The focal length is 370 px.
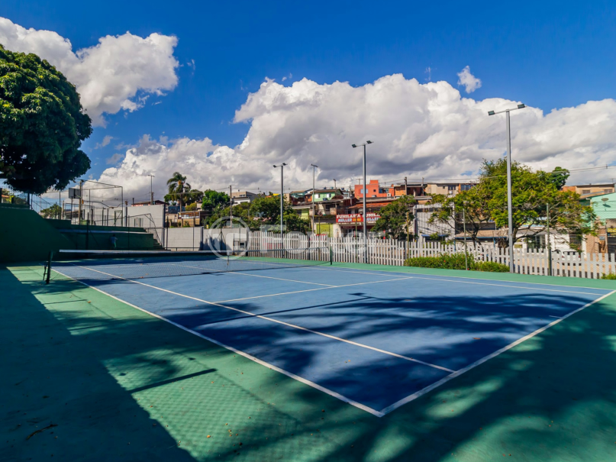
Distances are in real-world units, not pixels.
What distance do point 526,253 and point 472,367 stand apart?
45.3 ft

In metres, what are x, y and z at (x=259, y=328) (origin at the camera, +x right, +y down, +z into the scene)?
(-0.86, 1.74, 6.47)

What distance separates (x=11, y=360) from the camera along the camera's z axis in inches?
184

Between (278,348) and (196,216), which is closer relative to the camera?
(278,348)

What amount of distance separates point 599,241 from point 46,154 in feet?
151

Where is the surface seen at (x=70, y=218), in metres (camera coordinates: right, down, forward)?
(-19.74, -1.04, 29.96)

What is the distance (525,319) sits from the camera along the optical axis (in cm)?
726

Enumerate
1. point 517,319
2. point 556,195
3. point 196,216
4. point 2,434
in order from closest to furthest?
point 2,434
point 517,319
point 556,195
point 196,216

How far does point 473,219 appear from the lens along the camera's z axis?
26823 mm

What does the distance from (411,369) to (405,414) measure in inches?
47.4

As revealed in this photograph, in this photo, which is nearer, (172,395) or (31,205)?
(172,395)

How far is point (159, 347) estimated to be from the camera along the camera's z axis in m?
5.30

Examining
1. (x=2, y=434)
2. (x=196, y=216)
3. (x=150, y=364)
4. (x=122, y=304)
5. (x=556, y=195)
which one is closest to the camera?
(x=2, y=434)

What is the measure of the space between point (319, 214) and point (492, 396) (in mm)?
69770

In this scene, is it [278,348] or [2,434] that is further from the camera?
[278,348]

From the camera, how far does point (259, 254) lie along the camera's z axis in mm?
28630

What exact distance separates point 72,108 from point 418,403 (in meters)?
32.5

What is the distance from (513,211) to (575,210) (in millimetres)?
3598

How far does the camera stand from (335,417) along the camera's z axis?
3.32m

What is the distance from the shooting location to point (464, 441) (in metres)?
2.96

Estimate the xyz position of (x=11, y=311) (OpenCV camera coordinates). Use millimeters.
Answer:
(-6405, 1757, 7714)

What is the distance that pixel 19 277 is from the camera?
46.7ft

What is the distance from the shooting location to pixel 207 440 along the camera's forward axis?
2.92 meters
